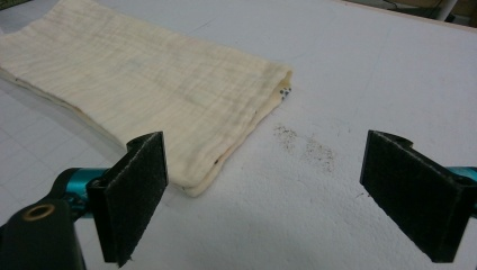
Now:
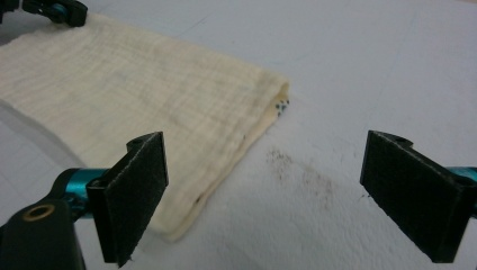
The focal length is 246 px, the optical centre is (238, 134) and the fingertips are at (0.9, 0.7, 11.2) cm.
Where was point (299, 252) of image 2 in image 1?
[309, 203]
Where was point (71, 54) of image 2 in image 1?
[82, 42]
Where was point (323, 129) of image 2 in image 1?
[321, 111]
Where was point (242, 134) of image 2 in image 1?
[254, 109]
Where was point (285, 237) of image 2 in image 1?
[295, 193]
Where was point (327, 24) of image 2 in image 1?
[318, 31]
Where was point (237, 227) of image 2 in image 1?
[252, 185]
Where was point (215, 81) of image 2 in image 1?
[226, 69]
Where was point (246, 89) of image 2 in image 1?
[255, 76]
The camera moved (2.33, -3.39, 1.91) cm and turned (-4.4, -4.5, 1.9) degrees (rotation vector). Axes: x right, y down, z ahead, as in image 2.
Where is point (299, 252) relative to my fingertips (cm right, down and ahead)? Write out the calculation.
Same point in image 1: (309, 203)
Lens distortion: small
Corrected for the turn = (309, 203) rotated by (4.4, 4.5, -1.9) degrees = (331, 182)
Shift in y = 182 - 252 = -70 px
Pixels from centre = 182 - 134 = 48 px
Depth = (focal length * move down - pixels from centre * move ahead) / shift = (246 * (-3.39) - 48 * 1.91) / (-70) = (-833.94 - 91.68) / (-70) = -925.62 / (-70) = 13.2 cm
Right of the camera = (x - centre x) * depth / focal length = (299 - 238) * 13.2 / 246 = 3.3 cm
Down from the camera = (y - centre y) * depth / focal length = (252 - 134) * 13.2 / 246 = 6.3 cm
Offset = (right, down, depth) - fingertips = (3.3, 6.3, 13.2) - (0.9, 0.7, 11.2) = (2.4, 5.6, 2.0) cm
Would the fingertips close on that exact spot? no
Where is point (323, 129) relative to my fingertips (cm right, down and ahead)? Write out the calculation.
Same point in image 1: (321, 111)
Lens distortion: small
Corrected for the turn = (321, 111) rotated by (4.4, 4.5, -1.9) degrees = (343, 88)
Shift in y = 88 - 129 = -41 px
Pixels from centre = 88 - 134 = -46 px
Depth = (focal length * move down - pixels from centre * move ahead) / shift = (246 * (-3.39) - (-46) * 1.91) / (-41) = (-833.94 - (-87.86)) / (-41) = -746.08 / (-41) = 18.2 cm
Right of the camera = (x - centre x) * depth / focal length = (323 - 238) * 18.2 / 246 = 6.3 cm
Down from the camera = (y - centre y) * depth / focal length = (129 - 134) * 18.2 / 246 = -0.4 cm
Offset = (right, down, depth) - fingertips = (6.3, -0.4, 18.2) - (0.9, 0.7, 11.2) = (5.4, -1.1, 7.0) cm
Would the fingertips close on that exact spot? no
